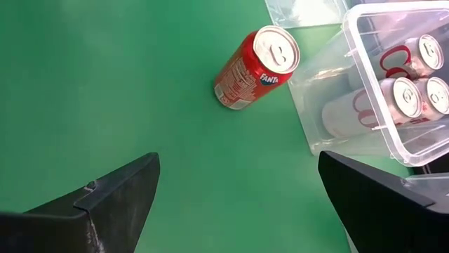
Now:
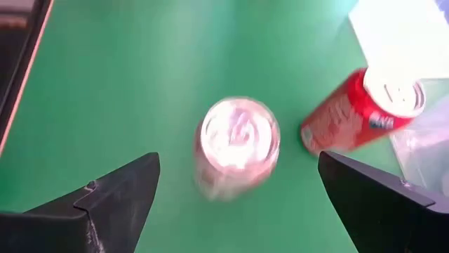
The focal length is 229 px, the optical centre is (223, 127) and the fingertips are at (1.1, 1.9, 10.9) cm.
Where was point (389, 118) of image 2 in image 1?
[274, 77]
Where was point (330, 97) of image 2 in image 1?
[232, 58]
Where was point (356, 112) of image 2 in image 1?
[250, 73]
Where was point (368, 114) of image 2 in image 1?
[259, 74]
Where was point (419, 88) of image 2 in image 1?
[296, 45]
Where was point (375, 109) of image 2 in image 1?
[264, 70]
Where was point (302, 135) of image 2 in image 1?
[215, 92]
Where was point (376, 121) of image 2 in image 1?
[265, 80]
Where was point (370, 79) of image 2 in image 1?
[259, 42]
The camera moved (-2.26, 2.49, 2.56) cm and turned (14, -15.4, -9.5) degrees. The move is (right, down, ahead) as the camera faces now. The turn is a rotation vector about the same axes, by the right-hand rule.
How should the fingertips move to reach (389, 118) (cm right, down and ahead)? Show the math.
Match in image 1: (274, 77)
Lens distortion: small
Without the rotation = (274, 77) rotated by (-14, 15.4, 9.5) degrees = (346, 147)
Parallax in x = 346 - 389 = -43 px
Pixels from centre = 346 - 223 = 123 px
Depth = (focal length * move right - pixels from centre * move ahead) / parallax = (229 * (-2.26) - 123 * 2.56) / (-43) = (-517.54 - 314.88) / (-43) = -832.42 / (-43) = 19.4 cm
Right of the camera = (x - centre x) * depth / focal length = (389 - 223) * 19.4 / 229 = 14.1 cm
Down from the camera = (y - centre y) * depth / focal length = (118 - 127) * 19.4 / 229 = -0.8 cm
Offset = (right, down, depth) - fingertips = (14.1, -0.8, 19.4) - (1.1, 1.9, 10.9) = (13.0, -2.7, 8.5) cm
Between the fingers? no
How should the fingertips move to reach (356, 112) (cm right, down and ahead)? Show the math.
Match in image 1: (250, 73)
Lens distortion: small
Without the rotation = (250, 73) rotated by (-14, 15.4, 9.5) degrees = (319, 139)
Parallax in x = 319 - 356 = -37 px
Pixels from centre = 319 - 223 = 96 px
Depth = (focal length * move right - pixels from centre * move ahead) / parallax = (229 * (-2.26) - 96 * 2.56) / (-37) = (-517.54 - 245.76) / (-37) = -763.3 / (-37) = 20.6 cm
Right of the camera = (x - centre x) * depth / focal length = (356 - 223) * 20.6 / 229 = 12.0 cm
Down from the camera = (y - centre y) * depth / focal length = (112 - 127) * 20.6 / 229 = -1.3 cm
Offset = (right, down, depth) - fingertips = (12.0, -1.3, 20.6) - (1.1, 1.9, 10.9) = (10.9, -3.2, 9.7) cm
Between the fingers? no
